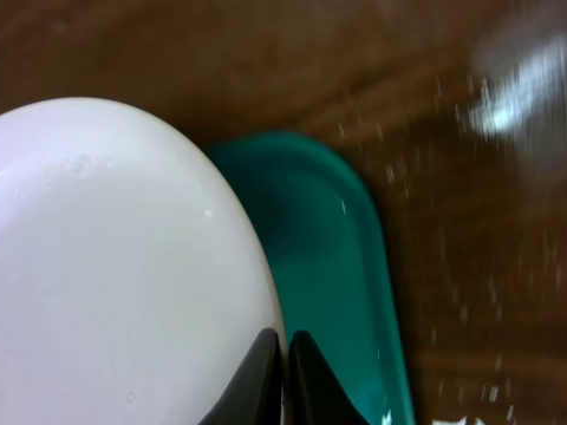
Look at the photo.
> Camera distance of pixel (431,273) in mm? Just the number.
157
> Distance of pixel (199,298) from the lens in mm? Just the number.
117
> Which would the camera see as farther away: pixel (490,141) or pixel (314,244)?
pixel (314,244)
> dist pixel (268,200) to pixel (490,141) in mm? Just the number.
95
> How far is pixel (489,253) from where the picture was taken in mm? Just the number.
147
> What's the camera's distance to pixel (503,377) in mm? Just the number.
150
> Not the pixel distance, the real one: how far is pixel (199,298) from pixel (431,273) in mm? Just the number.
95
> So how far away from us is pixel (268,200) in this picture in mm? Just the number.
181
